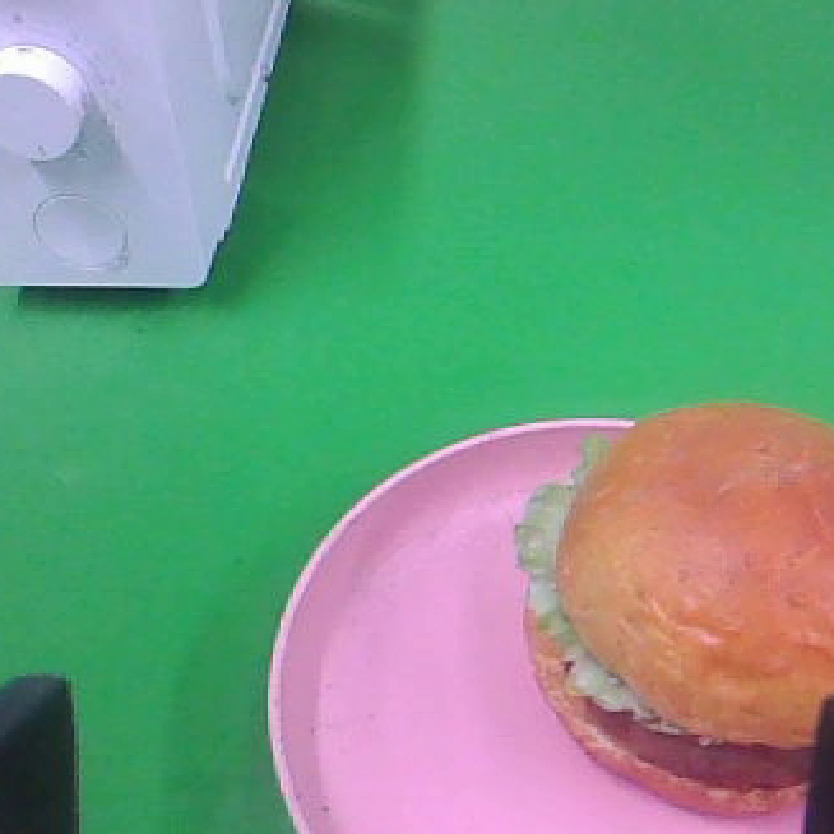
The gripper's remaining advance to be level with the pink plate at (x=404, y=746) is 22.6 centimeters.
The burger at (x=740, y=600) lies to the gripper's right.
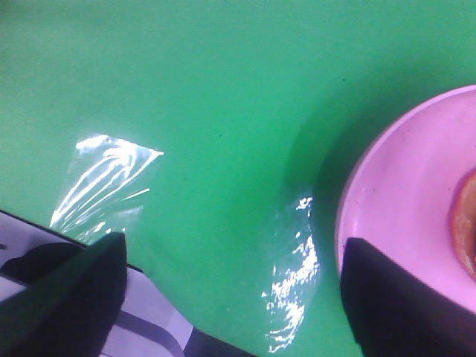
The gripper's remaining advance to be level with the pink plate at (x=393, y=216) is 11.8 centimeters.
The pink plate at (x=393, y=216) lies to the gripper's right.
